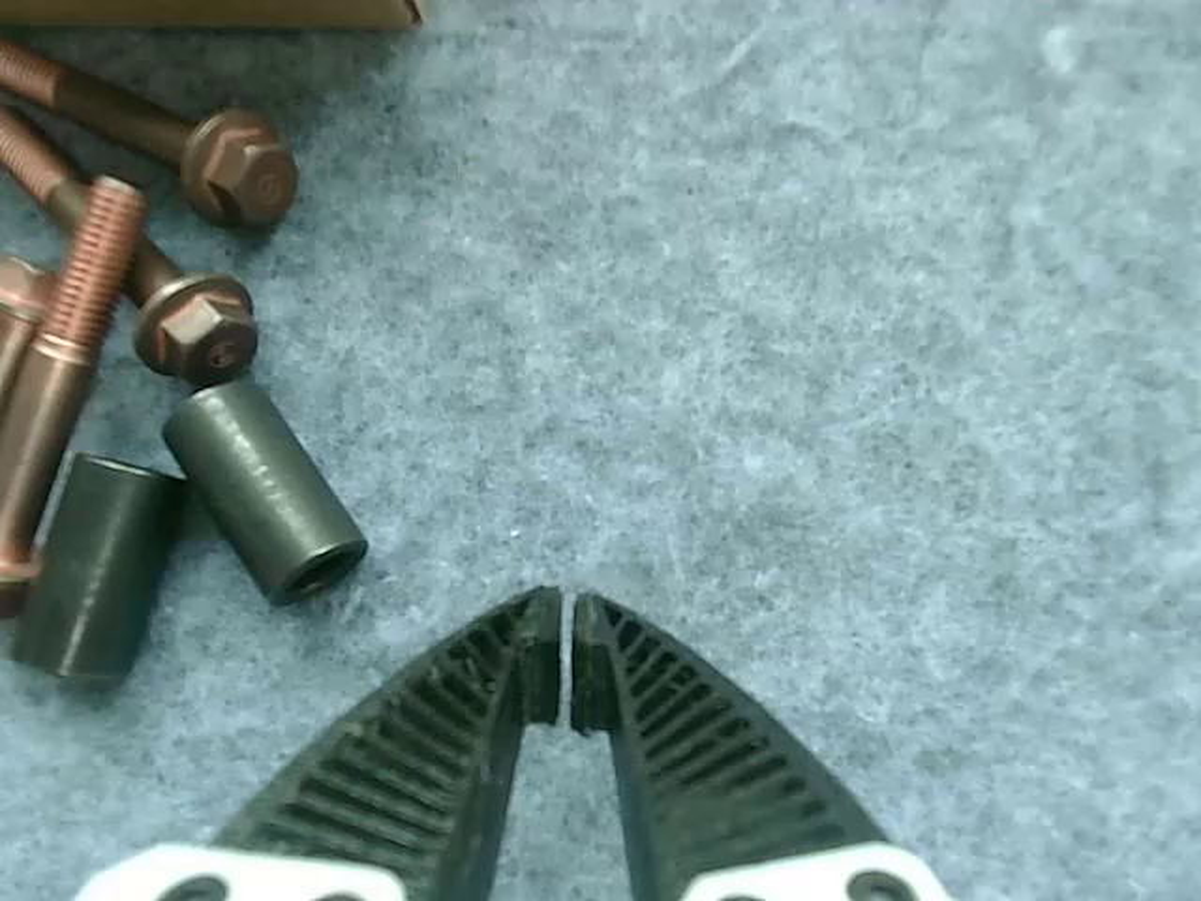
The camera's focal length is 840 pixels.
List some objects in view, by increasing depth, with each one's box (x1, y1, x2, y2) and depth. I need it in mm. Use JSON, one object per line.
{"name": "black metal cylinder", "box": [163, 381, 368, 604], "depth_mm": 133}
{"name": "black metal cylinder", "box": [13, 454, 188, 685], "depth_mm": 134}
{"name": "copper flange bolt", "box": [0, 178, 144, 618], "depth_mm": 137}
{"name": "copper flange bolt", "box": [0, 107, 259, 387], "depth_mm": 138}
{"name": "copper flange bolt", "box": [0, 39, 298, 227], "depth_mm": 143}

